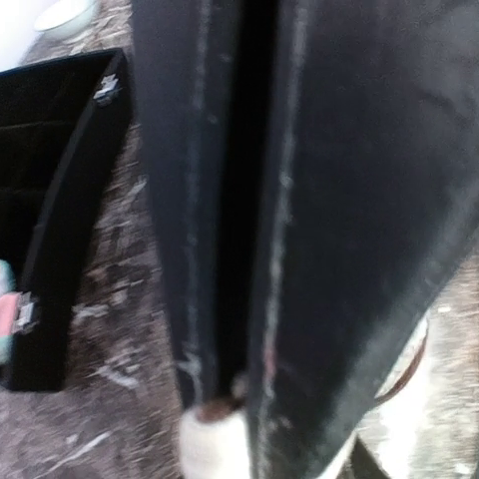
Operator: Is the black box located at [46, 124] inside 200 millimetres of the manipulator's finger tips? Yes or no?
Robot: no
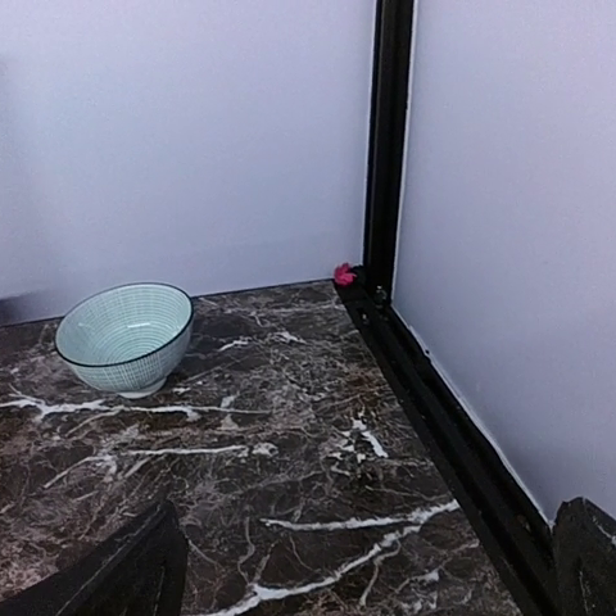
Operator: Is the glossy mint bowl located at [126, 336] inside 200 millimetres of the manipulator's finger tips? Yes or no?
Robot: no
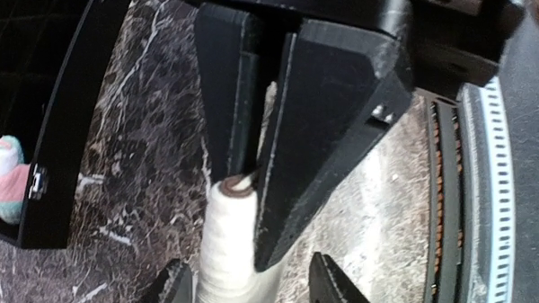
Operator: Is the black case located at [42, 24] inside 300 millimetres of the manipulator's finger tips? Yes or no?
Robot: no
